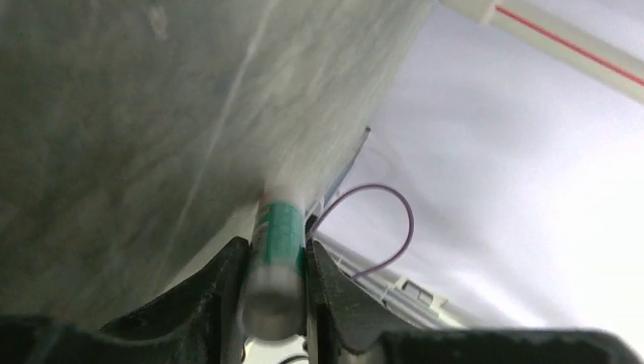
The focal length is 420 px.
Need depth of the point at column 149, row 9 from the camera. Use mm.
Roughly 52 millimeters
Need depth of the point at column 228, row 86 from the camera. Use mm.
Roughly 88 millimeters
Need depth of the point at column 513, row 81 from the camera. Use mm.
Roughly 523 millimeters
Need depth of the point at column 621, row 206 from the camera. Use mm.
Roughly 551 millimeters
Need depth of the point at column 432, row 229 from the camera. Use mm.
Roughly 708 millimeters
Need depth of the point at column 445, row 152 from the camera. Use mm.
Roughly 618 millimeters
